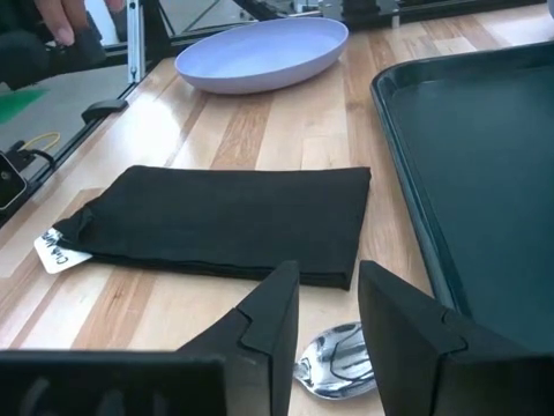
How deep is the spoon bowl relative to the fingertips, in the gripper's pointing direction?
approximately 6.0 centimetres

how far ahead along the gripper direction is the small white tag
approximately 15.4 centimetres

